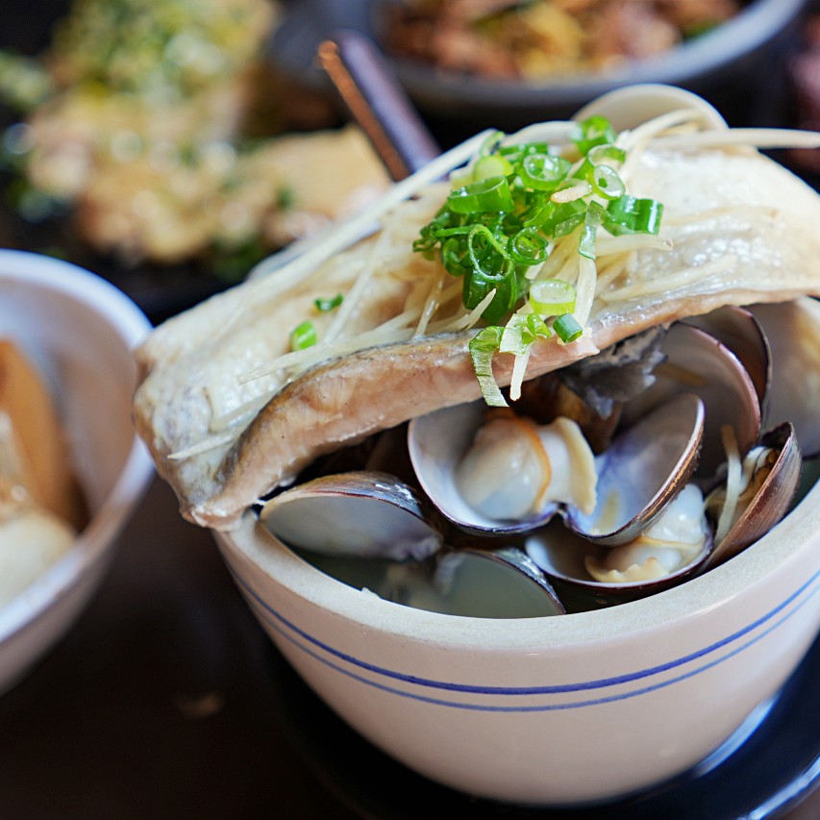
**How far is it from the green herb garnish located at [529, 228] over to the white fish fillet located at [431, 374]? Answer in a sentence.**
It comes to 31 mm.

**The open clam shell located at [616, 469] length? Answer in a sentence.**
It comes to about 51 mm.

**What's the green herb garnish located at [529, 228]'s width? Answer in a sentence.**
It's about 47 mm across.

**What is the direct line distance between the black plate under bowl located at [698, 792] and the open clam shell located at [616, 469]? Tell me briefly.**
Somewhere around 67 mm.

